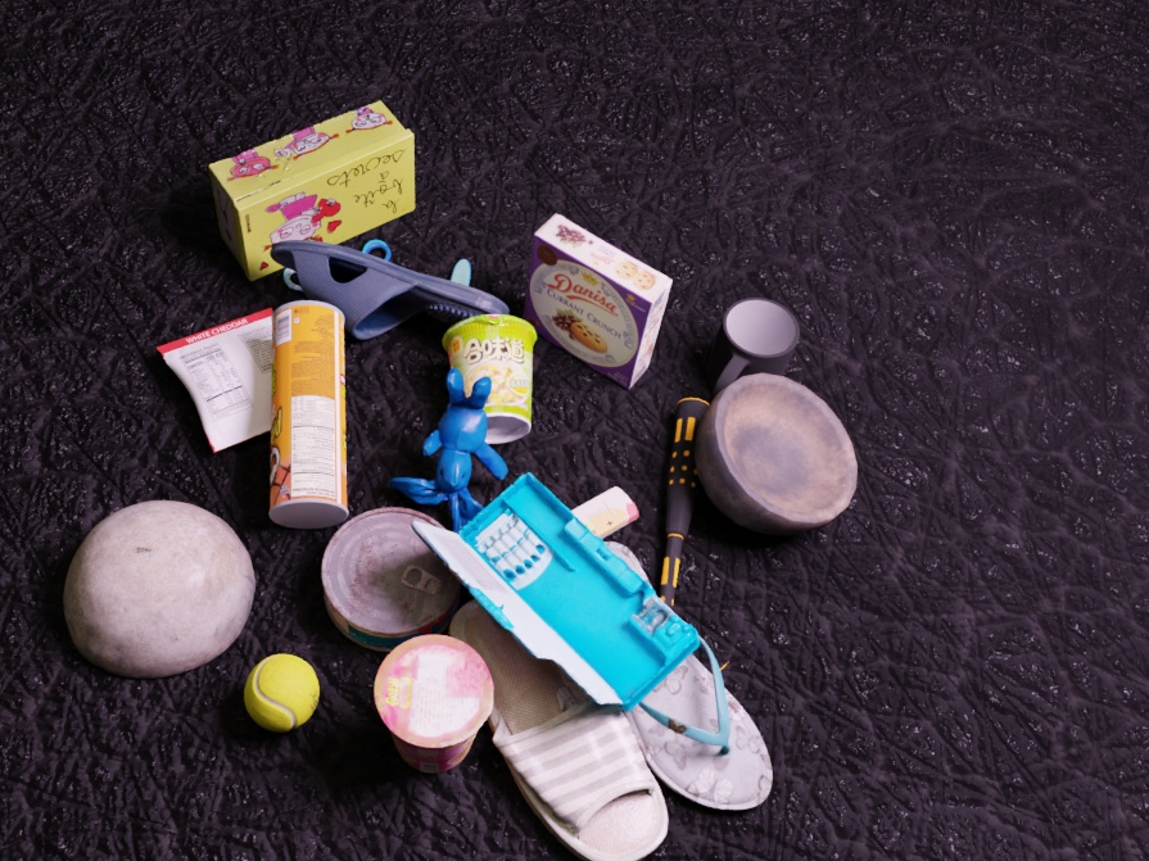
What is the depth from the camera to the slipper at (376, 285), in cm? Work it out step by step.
Edge pixels: (284, 241), (505, 313)
True size across the view ≈ 24.7 cm
Size in pixels = √((505 − 284)² + (313 − 241)²) = 232 px
Focal length ≈ 1180 px
Depth = focal length × true size ÷ size in pixels = 1180 × 24.7 ÷ 232 = 125.6 cm
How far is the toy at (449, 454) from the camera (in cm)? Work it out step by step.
Edge pixels: (488, 377), (421, 505)
True size across the view ≈ 14.0 cm
Size in pixels = √((488 − 421)² + (505 − 377)²) = 144 px
Depth = focal length × true size ÷ size in pixels = 1180 × 14.0 ÷ 144 = 114.7 cm
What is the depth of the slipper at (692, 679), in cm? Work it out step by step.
Edge pixels: (608, 542), (763, 804)
True size across the view ≈ 26.8 cm
Size in pixels = √((763 − 608)² + (804 − 542)²) = 304 px
Depth = focal length × true size ÷ size in pixels = 1180 × 26.8 ÷ 304 = 104.0 cm
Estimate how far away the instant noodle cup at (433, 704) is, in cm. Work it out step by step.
Edge pixels: (433, 634), (433, 774)
True size across the view ≈ 11.9 cm
Size in pixels = 774 − 634 = 140 px
Depth = focal length × true size ÷ size in pixels = 1180 × 11.9 ÷ 140 = 100.3 cm
